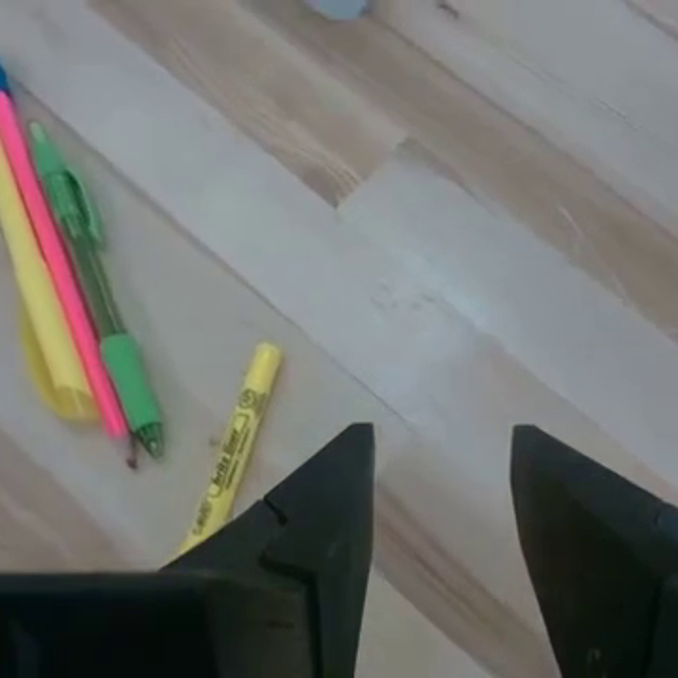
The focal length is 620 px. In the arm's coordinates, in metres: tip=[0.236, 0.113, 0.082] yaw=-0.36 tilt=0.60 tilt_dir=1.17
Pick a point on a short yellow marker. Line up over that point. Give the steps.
Short yellow marker: at (232, 443)
Going straight down, the gripper lands at: (407, 466)
Offset right in the picture ≈ -0.059 m
Offset up in the picture ≈ 0.008 m
Picture right, in the arm's axes = (cos(yaw), sin(yaw)) = (cos(-0.36), sin(-0.36)) = (0.936, -0.352)
Picture up, in the arm's axes = (-sin(yaw), cos(yaw)) = (0.352, 0.936)
Move = offset right · picture right + offset up · picture up = -0.059 · (0.936, -0.352) + 0.008 · (0.352, 0.936) = (-0.052, 0.028) m
New position = tip + move = (0.236, 0.113) + (-0.052, 0.028) = (0.184, 0.141) m
Distance to move = √((-0.052)² + 0.028²) = 0.059 m
Lined up before the move (within 0.02 m)? 0.059 ≥ 0.02, so no
